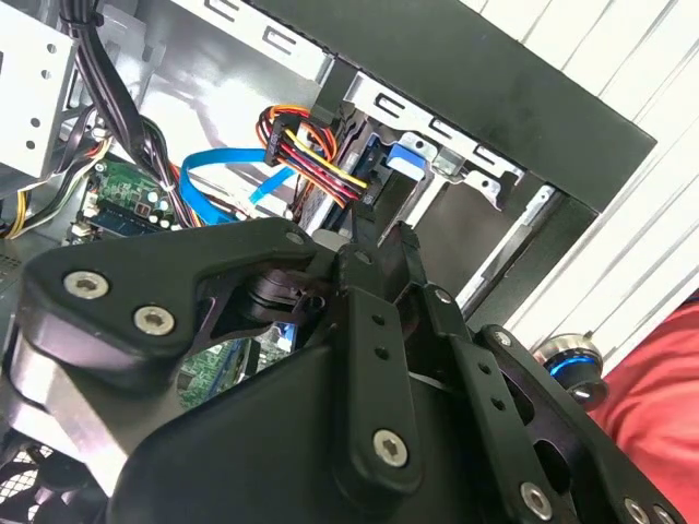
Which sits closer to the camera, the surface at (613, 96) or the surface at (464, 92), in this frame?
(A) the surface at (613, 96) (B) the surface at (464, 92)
B
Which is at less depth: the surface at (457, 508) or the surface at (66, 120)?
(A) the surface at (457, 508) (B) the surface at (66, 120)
A
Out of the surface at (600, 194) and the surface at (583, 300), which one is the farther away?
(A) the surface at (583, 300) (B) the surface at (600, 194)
A
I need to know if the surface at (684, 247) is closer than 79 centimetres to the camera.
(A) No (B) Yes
B
